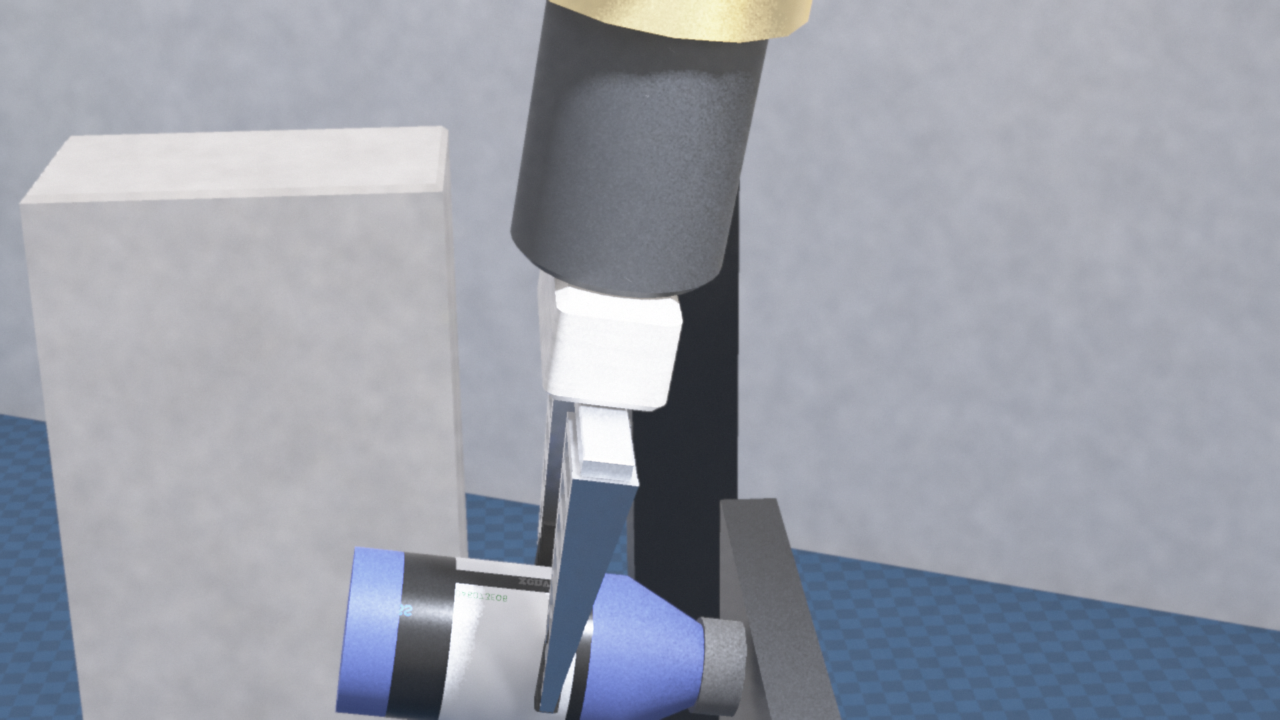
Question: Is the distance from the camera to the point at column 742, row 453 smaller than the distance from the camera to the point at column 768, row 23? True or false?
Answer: False

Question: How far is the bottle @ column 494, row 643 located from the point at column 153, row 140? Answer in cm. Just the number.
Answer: 80

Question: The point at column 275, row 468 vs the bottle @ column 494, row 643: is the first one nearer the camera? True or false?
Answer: False

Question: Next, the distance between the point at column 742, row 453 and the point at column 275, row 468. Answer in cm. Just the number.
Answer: 148

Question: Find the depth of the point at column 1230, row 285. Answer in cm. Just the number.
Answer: 240

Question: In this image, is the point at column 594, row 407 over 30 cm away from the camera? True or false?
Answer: True

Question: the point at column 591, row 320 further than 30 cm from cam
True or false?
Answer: True

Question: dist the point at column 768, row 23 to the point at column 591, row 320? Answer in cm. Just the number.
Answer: 9

